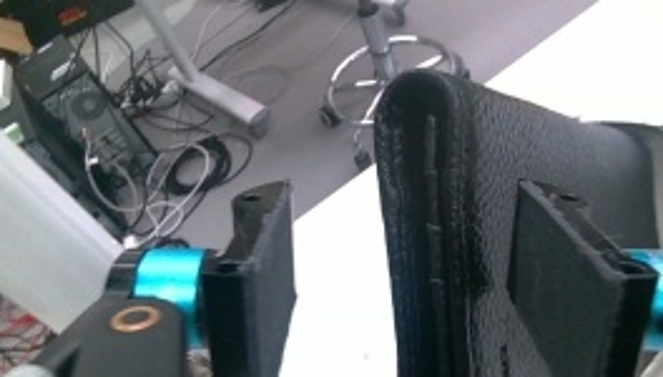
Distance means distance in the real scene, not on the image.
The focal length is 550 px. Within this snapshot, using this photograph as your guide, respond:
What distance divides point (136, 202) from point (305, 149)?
48.2cm

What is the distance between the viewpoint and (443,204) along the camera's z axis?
9.6 cm

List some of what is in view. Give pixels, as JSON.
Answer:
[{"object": "wallet", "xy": [465, 295]}]

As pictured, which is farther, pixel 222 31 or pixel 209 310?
pixel 222 31

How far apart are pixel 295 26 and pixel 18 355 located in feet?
4.187

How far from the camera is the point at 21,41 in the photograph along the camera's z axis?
85.42 inches

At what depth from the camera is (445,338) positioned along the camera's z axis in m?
0.097

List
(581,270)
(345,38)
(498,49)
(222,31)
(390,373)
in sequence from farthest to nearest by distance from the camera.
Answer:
(222,31), (345,38), (498,49), (390,373), (581,270)

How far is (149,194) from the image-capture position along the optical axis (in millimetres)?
1521

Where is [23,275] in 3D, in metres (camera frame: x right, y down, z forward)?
(-0.052, 0.015, 0.094)

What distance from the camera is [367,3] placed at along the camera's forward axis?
117.3cm

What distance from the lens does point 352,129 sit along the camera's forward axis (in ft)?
4.651

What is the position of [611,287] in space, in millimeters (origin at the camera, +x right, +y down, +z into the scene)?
(37, 13, 69)

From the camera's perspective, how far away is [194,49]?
1.998 meters

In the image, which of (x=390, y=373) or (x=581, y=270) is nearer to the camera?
(x=581, y=270)

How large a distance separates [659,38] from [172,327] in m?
0.444

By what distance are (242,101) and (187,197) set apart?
1.039ft

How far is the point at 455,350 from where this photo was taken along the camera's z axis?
9.7 cm
